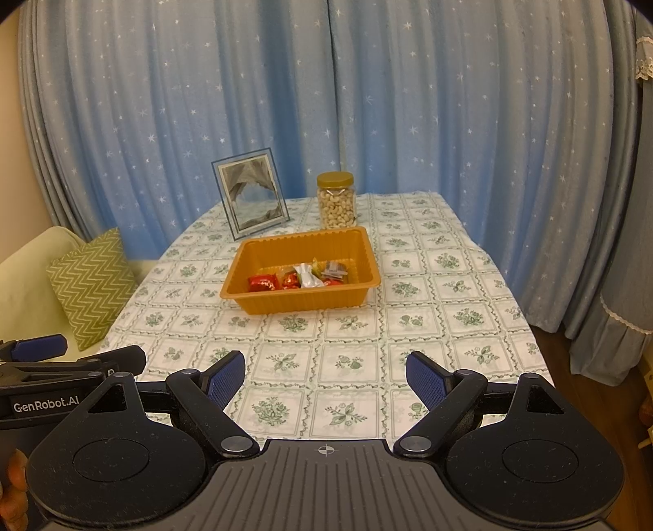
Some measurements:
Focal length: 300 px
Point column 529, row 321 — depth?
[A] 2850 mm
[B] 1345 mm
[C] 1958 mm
B

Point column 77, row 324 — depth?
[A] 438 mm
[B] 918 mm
B

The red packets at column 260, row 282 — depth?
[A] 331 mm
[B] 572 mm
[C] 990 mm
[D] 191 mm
B

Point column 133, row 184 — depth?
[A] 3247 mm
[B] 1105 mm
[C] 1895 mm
B

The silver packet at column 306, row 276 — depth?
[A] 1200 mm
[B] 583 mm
B

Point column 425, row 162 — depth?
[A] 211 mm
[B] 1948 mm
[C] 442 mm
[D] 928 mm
D

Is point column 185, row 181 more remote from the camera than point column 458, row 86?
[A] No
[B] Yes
B

